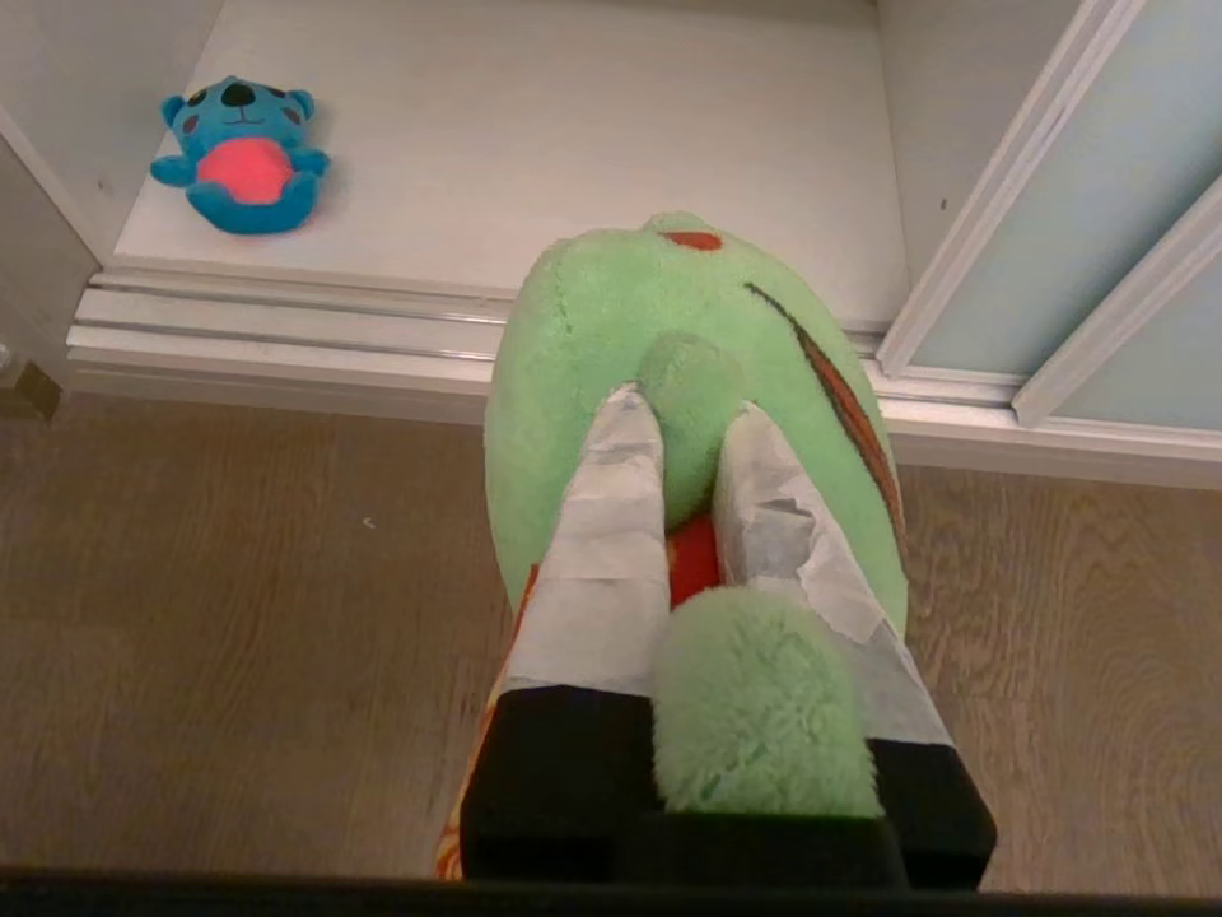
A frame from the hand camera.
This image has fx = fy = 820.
1. How broad is the teal-blue bear seen at (x=248, y=167)?
It measures about 13.4 cm.
2. How far into the scene is the teal-blue bear seen at (x=248, y=167), counting from the camera?
About 75.0 cm from the camera.
